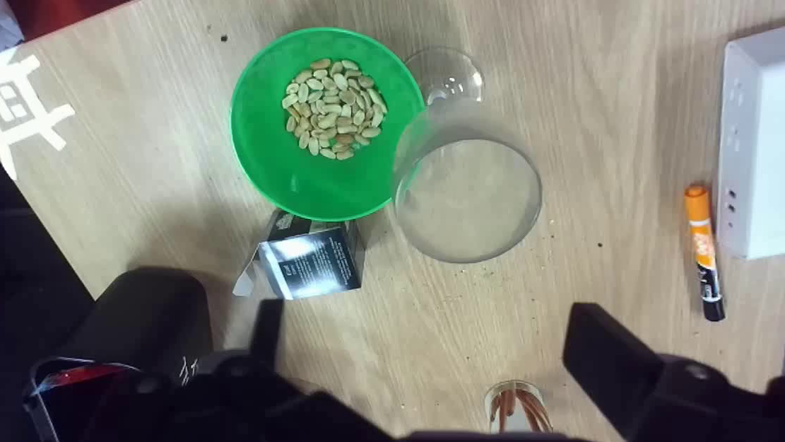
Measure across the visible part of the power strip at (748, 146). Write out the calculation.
True size ≈ 18.0 cm
Endpoints: (748, 37), (748, 259)
Size in pixels = 259 − 37 = 222 px
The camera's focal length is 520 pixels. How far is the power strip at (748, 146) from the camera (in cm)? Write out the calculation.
Depth = focal length × true size ÷ size in pixels = 520 × 18.0 ÷ 222 = 42.2 cm
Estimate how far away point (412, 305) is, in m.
0.593
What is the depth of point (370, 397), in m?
0.683
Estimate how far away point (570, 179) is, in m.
0.490
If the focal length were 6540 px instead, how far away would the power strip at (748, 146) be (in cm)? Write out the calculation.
Depth = focal length × true size ÷ size in pixels = 6540 × 18.0 ÷ 222 = 530.3 cm
